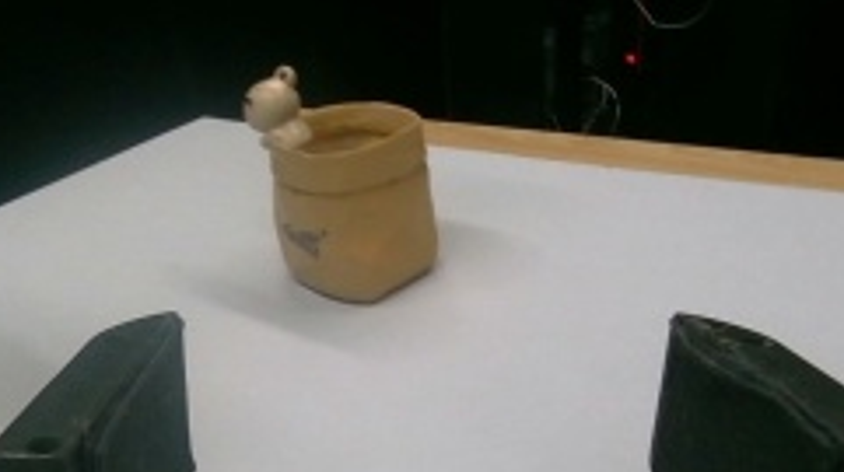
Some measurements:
The tan pot at x=355, y=208 — how wide is it in reality? Roughly is fine.
Answer: around 3 inches
i need the depth for the tan pot at x=355, y=208
Roughly is fine.
Answer: around 13 inches
